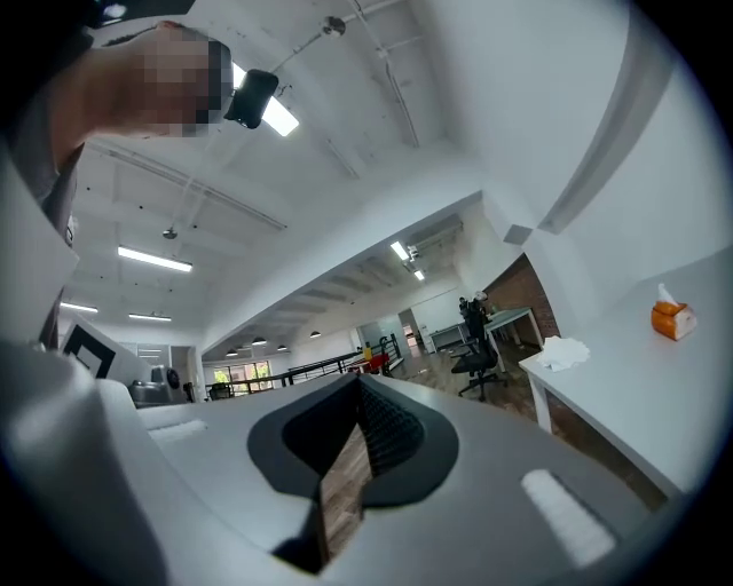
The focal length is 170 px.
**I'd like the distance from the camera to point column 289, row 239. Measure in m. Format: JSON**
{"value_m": 2.67}

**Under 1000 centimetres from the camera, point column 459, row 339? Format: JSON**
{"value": true}

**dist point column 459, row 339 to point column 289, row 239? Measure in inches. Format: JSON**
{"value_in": 219}

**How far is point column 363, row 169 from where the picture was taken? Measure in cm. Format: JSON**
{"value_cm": 206}

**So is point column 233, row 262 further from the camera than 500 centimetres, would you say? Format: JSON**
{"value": false}

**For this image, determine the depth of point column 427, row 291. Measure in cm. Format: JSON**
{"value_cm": 554}

